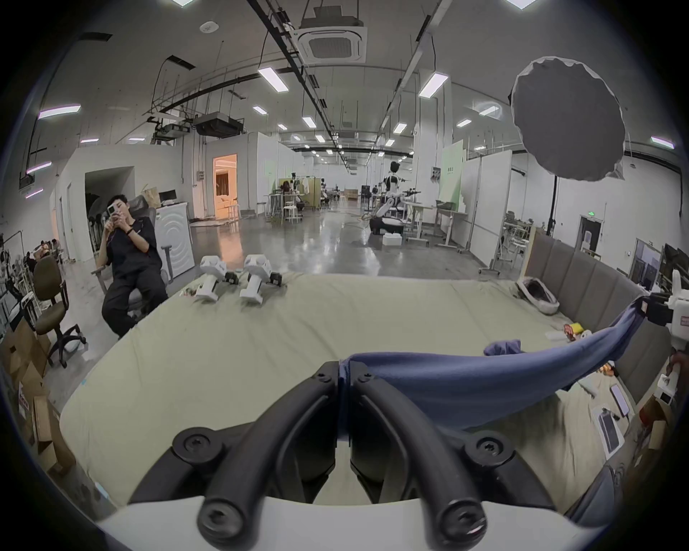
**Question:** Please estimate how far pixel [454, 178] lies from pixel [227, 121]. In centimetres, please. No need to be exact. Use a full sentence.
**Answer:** Between pixel [454, 178] and pixel [227, 121], the distance is 644 cm.

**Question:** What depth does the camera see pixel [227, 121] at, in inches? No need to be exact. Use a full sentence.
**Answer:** The distance from the camera to pixel [227, 121] is 171 in.

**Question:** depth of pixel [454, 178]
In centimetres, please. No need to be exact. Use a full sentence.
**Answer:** Pixel [454, 178] sits 326 cm from the camera.

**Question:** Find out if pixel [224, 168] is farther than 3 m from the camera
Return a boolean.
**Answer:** true

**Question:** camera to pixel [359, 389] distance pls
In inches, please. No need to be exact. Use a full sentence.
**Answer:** From the viewpoint of this photo, pixel [359, 389] is 3 in away.

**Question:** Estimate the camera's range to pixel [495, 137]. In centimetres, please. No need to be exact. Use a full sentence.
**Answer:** From the viewpoint of this photo, pixel [495, 137] is 506 cm away.

